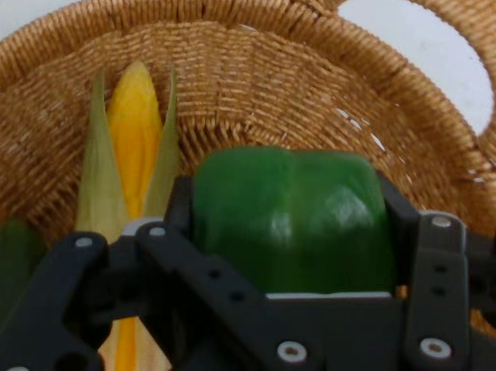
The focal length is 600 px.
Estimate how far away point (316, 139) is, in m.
0.304
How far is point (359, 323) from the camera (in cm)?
11.0
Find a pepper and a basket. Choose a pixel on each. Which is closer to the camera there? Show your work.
Pepper: pixel (296, 218), depth ≈ 15.4 cm
Basket: pixel (276, 71), depth ≈ 28.8 cm
Compare the depths: 15.4 < 28.8
Closer: pepper
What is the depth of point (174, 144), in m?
0.276
